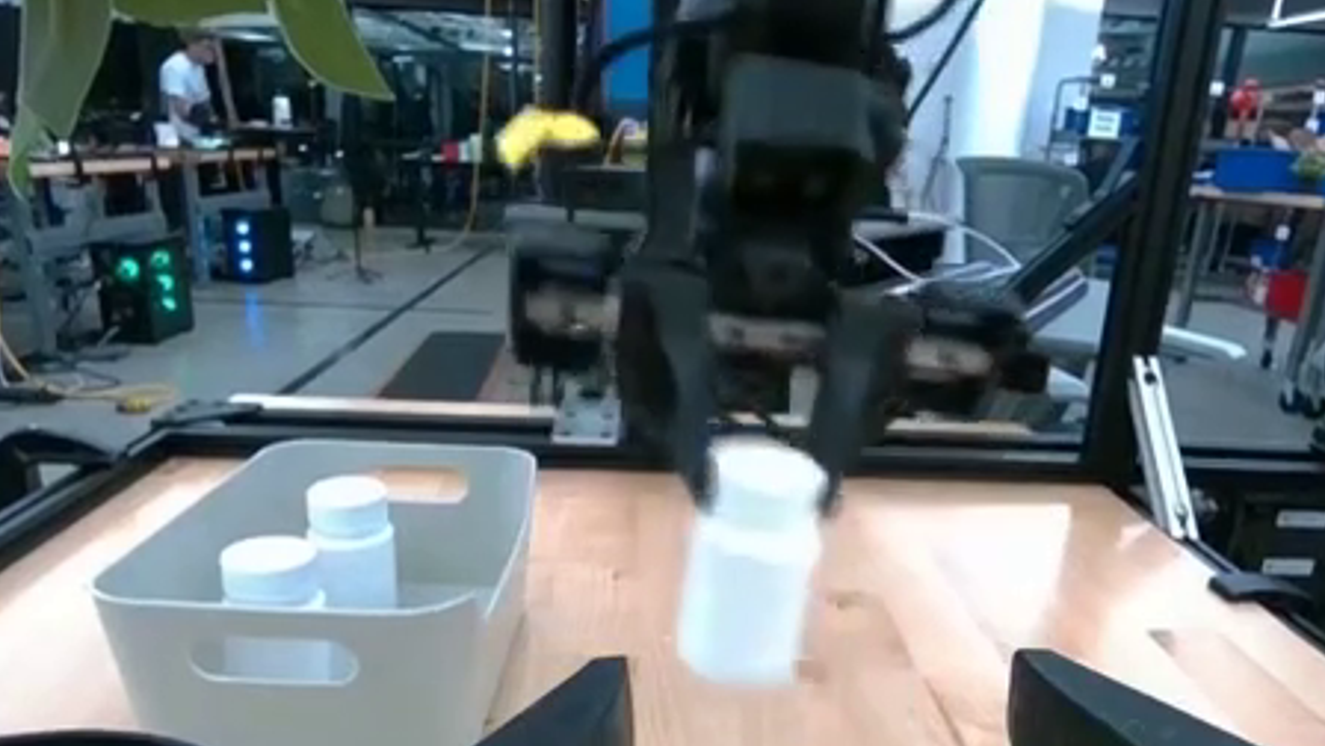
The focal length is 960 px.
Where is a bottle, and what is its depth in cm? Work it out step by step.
Position in the image: (755, 552)
Edges: (689, 551), (811, 574)
Size in pixels = √((811 − 689)² + (574 − 551)²) = 124 px
True size ≈ 3.6 cm
Distance from the camera = focal length × true size / size in pixels = 960 × 3.6 / 124 = 27.9 cm
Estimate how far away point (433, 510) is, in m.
0.52
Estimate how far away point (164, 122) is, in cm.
416.0
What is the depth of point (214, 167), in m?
4.47
